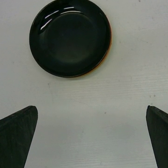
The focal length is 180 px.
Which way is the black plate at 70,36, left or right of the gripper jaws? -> Left.
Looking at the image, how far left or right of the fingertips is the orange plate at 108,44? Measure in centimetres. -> Right by 2.4 centimetres.
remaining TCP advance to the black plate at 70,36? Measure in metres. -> 0.208 metres.
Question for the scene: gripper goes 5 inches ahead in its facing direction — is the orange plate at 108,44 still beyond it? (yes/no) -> Yes.
